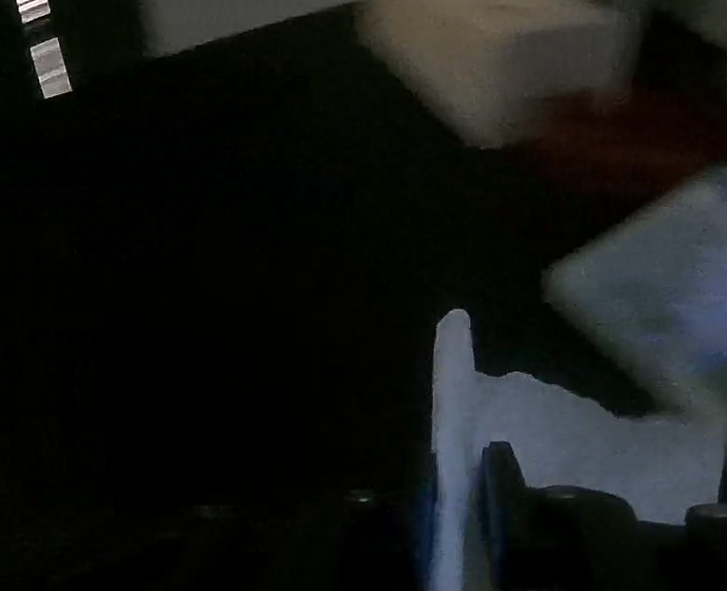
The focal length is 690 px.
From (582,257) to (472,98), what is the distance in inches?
4.71

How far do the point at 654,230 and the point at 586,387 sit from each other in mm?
84

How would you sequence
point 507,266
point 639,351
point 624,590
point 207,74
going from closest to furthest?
point 624,590 < point 639,351 < point 507,266 < point 207,74

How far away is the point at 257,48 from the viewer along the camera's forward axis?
47.4 centimetres

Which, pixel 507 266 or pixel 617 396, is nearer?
pixel 617 396

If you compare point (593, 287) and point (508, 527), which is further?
point (593, 287)

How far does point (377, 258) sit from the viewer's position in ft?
1.088

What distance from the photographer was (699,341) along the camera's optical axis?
26.3cm

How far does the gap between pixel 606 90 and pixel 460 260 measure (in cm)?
13.5

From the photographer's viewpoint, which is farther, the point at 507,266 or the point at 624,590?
the point at 507,266

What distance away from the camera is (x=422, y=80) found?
41.5cm

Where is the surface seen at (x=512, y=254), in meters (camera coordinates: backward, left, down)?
(-0.330, -0.071, -0.020)

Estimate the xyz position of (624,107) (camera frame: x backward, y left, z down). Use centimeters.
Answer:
(-35.8, -14.2, -10.4)

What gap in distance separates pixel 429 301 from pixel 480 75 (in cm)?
12.9

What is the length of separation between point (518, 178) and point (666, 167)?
0.261 ft

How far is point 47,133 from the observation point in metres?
0.422

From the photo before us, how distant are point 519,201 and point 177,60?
27.3cm

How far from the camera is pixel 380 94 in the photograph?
1.397 ft

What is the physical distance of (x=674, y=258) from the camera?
0.958ft

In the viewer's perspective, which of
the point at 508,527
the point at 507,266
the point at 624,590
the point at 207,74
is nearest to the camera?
the point at 624,590

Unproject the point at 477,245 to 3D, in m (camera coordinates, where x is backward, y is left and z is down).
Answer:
(-0.335, -0.055, -0.024)

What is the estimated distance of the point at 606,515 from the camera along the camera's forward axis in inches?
3.29

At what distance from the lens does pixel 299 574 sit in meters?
0.072
